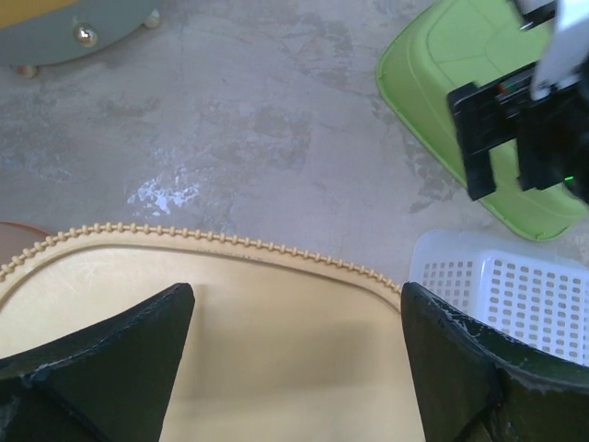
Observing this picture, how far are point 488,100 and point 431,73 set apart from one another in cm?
22.7

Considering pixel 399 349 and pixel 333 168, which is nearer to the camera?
pixel 399 349

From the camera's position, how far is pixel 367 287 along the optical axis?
0.563 feet

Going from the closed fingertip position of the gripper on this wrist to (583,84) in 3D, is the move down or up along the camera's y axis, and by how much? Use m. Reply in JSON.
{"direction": "up", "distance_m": 0.106}

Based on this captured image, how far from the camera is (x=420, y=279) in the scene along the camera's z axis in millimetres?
484

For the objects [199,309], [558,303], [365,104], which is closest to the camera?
[199,309]

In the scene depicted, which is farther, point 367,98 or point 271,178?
point 367,98

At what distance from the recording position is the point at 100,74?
1.602 ft

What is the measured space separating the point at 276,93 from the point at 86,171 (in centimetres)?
24.3

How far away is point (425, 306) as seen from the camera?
11.9cm

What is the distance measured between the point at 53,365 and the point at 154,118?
1.503 feet

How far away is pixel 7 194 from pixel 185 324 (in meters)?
0.421

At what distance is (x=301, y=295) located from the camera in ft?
0.554

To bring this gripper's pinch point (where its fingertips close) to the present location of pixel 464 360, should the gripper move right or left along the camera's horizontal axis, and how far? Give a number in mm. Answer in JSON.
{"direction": "right", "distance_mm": 38}

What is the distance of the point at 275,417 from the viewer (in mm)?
160

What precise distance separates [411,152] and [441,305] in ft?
1.425

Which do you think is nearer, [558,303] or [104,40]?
[558,303]

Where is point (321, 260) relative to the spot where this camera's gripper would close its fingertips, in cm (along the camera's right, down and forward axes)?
(1.0, -0.8, 2.4)

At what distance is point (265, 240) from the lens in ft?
1.552

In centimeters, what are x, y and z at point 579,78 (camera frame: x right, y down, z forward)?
(17.0, -8.5, 22.5)

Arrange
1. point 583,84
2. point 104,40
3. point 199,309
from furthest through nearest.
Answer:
point 104,40
point 583,84
point 199,309

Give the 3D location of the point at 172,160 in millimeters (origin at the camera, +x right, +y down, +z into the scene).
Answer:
(-144, -71, 479)

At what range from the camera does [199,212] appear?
471mm

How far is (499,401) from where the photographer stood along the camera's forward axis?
7.5 cm

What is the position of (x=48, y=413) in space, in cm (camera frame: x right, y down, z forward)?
(-3.9, 3.0, 6.4)

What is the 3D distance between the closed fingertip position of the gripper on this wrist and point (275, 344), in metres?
0.032

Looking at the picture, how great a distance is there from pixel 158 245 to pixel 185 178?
326mm
